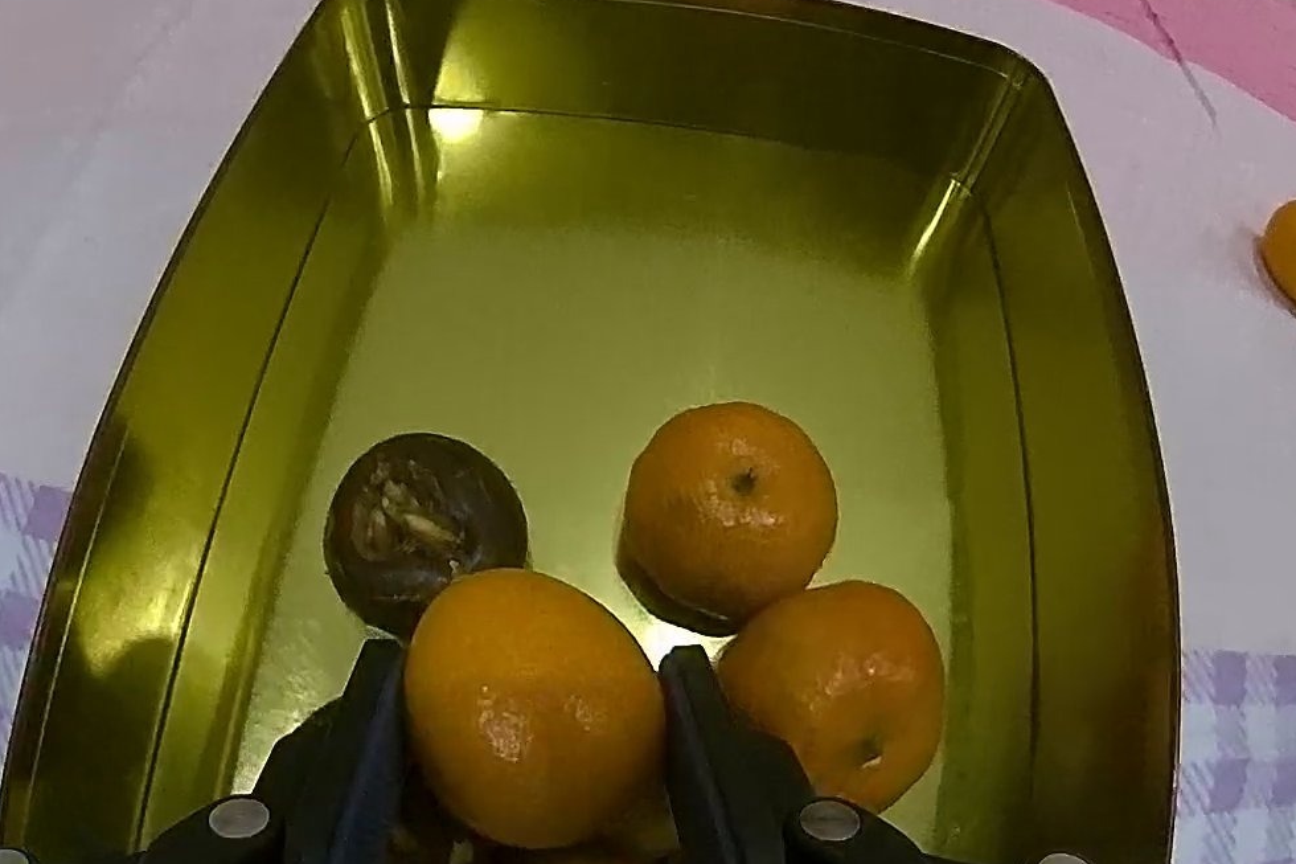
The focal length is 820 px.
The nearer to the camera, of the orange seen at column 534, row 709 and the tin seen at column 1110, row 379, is the orange.
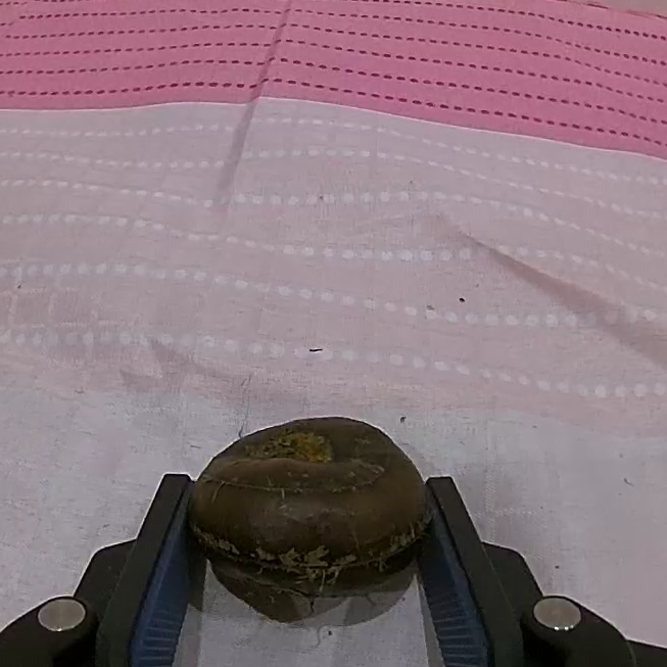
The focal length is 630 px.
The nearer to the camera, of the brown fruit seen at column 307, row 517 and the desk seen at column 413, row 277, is the brown fruit.
